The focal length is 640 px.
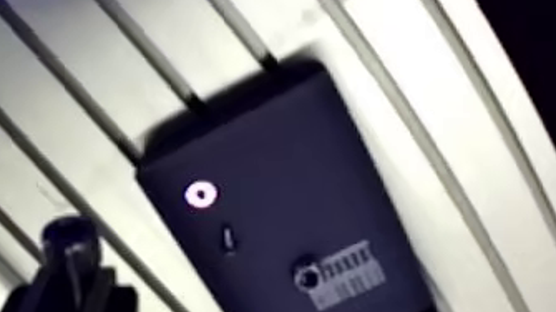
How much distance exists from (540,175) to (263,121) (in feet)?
0.63

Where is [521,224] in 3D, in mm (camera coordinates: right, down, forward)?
(170, 44, 417)

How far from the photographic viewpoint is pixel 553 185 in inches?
16.09

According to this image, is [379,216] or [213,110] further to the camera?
[379,216]

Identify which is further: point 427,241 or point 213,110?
point 427,241

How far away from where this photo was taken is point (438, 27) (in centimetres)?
37.2

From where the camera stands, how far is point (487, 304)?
0.44 m

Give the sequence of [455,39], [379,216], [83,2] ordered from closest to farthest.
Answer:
[83,2] → [455,39] → [379,216]

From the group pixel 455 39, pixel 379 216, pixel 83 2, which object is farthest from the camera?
pixel 379 216

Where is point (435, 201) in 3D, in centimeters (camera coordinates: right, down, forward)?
(10.4, 2.8, 40.8)

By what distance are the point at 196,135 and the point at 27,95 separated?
0.360 feet

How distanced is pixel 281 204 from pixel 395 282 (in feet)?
0.32

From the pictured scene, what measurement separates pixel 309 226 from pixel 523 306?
18.9 cm

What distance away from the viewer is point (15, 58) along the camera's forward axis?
1.172 ft

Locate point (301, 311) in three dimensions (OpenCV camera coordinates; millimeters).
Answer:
(17, 105, 425)

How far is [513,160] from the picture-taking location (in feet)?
1.31

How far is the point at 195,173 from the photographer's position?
384mm

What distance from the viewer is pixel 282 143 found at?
1.252 ft

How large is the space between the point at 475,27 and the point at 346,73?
86 millimetres

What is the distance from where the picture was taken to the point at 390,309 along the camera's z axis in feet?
1.41

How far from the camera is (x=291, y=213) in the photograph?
398 millimetres
